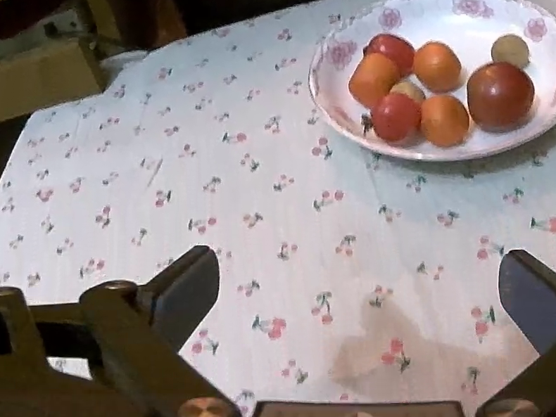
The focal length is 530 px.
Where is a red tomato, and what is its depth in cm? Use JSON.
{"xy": [394, 117], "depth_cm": 29.9}
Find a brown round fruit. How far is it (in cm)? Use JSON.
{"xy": [500, 92], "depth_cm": 30.0}
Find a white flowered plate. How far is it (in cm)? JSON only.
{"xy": [464, 19], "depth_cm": 39.9}
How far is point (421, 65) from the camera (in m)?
0.346
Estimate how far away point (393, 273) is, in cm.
26.9
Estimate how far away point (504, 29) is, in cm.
38.3
